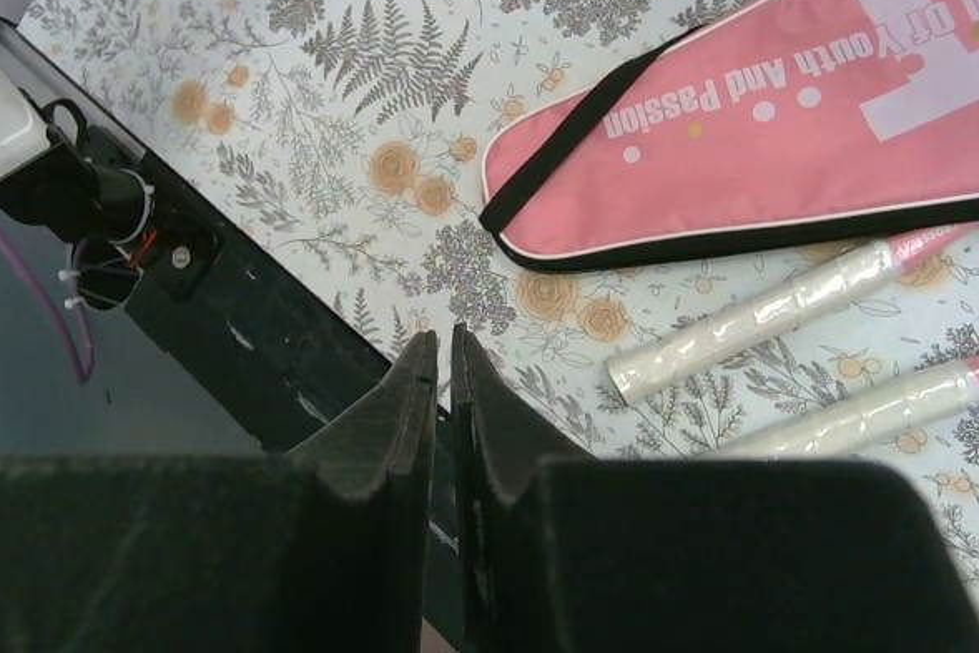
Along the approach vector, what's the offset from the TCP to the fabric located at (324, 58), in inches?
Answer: Along the gripper's pointing direction, the fabric located at (324, 58) lies ahead of the fingertips by 14.7 in.
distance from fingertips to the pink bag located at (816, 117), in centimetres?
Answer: The gap from the gripper tips to the pink bag located at (816, 117) is around 31.4 cm.
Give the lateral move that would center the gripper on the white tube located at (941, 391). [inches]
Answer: The side-to-side move that centers the gripper on the white tube located at (941, 391) is 9.9 in right.
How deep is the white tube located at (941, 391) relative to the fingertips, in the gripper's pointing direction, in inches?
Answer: The remaining forward travel before the fingers are even with the white tube located at (941, 391) is 3.1 in.
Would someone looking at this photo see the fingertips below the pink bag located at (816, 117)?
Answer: Yes.
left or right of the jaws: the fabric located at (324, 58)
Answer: With respect to the fingers, the fabric located at (324, 58) is located on the left.
